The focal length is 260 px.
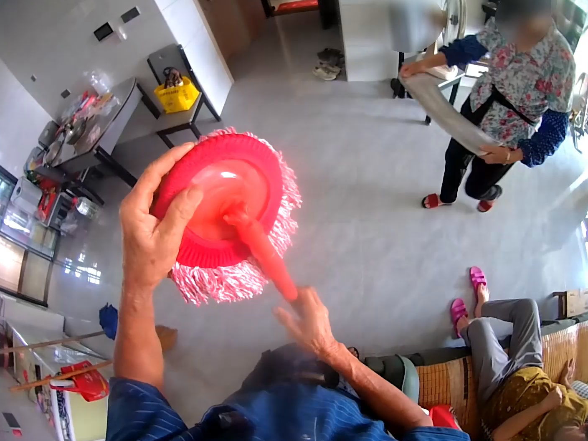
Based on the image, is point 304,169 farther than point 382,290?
Yes

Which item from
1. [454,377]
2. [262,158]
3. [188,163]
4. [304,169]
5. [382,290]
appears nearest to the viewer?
[188,163]

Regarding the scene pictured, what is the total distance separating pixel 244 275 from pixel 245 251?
3.2 centimetres

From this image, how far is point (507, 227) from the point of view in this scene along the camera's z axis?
1098 millimetres

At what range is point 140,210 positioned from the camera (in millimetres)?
203

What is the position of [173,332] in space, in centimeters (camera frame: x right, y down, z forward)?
(-76.7, 70.5, 139.0)

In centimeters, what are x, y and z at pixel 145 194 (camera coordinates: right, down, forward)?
(-13.5, -2.4, 20.6)

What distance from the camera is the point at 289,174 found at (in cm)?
35.5

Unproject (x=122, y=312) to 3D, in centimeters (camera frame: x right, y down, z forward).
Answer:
(-19.4, 10.3, 23.0)

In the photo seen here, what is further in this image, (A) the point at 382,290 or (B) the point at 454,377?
(A) the point at 382,290

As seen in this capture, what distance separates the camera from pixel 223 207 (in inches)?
10.60

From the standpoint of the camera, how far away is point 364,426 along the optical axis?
25.6cm

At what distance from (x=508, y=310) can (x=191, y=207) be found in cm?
128.2

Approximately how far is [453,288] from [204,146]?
143.2 centimetres

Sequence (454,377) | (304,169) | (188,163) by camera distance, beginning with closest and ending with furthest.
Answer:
1. (188,163)
2. (454,377)
3. (304,169)

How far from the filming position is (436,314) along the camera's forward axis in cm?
116.5

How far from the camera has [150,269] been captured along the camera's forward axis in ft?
0.703

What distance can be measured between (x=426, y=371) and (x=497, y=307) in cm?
51.5

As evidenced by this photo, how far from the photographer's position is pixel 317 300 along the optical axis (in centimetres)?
44.5

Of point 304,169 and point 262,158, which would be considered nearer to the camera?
point 262,158

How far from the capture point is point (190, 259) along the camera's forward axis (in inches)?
10.74

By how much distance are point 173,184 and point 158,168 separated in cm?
2.2

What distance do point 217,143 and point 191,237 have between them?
0.334 ft
